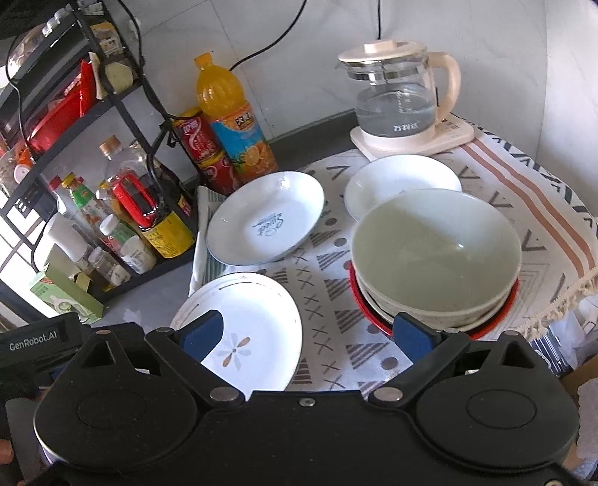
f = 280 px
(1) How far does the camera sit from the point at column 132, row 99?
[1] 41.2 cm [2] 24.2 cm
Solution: 1
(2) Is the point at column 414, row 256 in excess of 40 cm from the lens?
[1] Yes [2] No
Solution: 2
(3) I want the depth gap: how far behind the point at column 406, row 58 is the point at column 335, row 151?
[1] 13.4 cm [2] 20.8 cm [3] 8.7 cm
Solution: 2
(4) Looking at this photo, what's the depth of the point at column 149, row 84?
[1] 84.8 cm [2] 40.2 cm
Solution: 2
